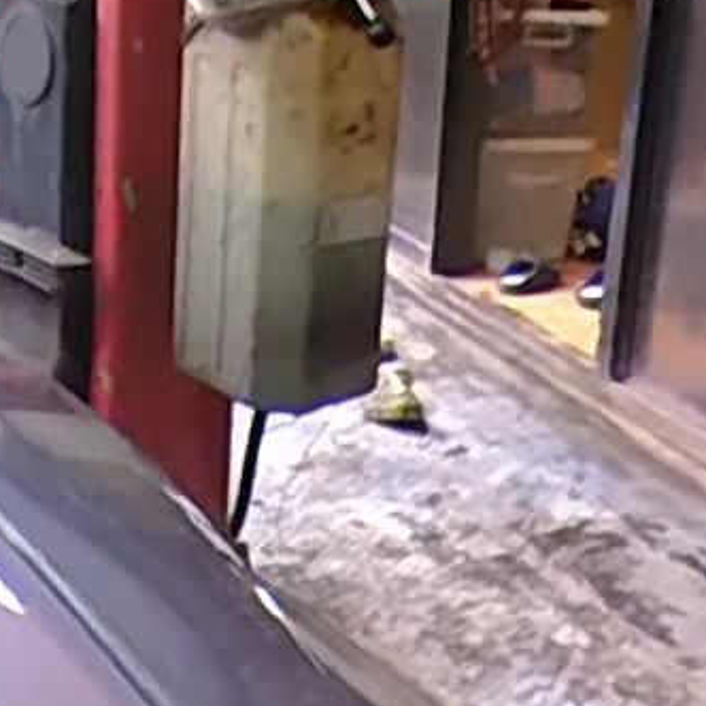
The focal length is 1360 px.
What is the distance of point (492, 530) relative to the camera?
241.2 cm

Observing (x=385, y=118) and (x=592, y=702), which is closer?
(x=385, y=118)

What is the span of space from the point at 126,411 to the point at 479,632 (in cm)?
75.2

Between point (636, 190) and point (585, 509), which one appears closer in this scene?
point (585, 509)

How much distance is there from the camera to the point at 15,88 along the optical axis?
155.2 centimetres

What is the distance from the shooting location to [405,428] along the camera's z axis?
288.4cm

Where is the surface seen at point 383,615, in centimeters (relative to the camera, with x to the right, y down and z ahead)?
(4.7, 39.8, 209.0)

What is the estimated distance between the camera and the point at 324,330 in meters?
1.426

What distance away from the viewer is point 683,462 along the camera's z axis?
107.50 inches

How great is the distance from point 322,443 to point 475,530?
1.346 feet

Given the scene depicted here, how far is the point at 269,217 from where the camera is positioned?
1364 mm

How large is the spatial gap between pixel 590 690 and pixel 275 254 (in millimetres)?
894

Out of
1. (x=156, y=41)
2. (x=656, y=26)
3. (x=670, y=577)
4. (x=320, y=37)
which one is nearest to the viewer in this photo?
(x=320, y=37)

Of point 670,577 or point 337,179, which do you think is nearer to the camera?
point 337,179

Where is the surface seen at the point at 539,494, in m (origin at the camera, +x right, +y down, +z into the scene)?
(0.357, 0.271, 2.619)

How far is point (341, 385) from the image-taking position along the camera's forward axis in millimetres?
1479

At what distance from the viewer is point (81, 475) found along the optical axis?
979mm

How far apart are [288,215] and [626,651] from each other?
1005 millimetres

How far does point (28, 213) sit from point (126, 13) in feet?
0.859

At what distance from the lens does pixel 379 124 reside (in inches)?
55.89

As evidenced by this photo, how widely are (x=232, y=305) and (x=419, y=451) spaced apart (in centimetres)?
138.1

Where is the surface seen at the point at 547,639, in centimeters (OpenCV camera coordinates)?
(29.0, 42.5, 204.4)

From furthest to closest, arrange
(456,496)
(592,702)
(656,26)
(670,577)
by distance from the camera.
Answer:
(656,26) → (456,496) → (670,577) → (592,702)
